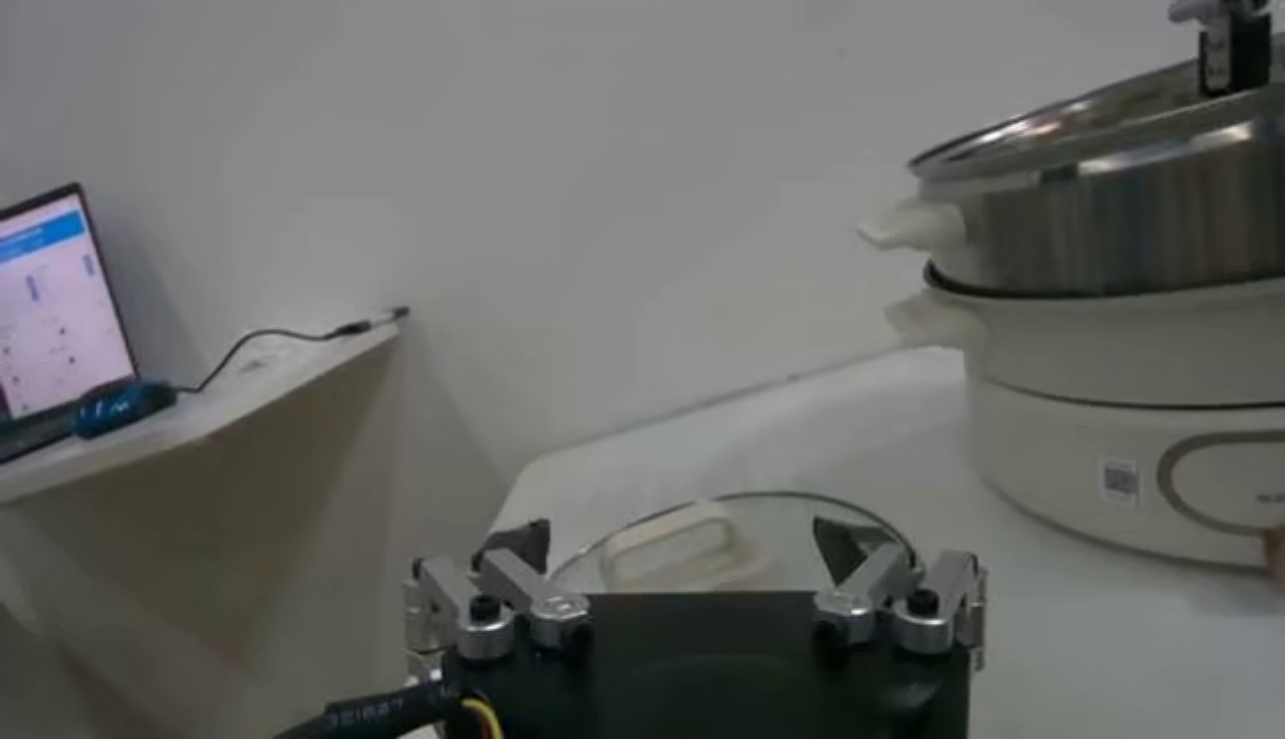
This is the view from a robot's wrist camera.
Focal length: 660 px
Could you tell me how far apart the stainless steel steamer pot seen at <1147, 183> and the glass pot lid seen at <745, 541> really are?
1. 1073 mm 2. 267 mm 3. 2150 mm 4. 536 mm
2.

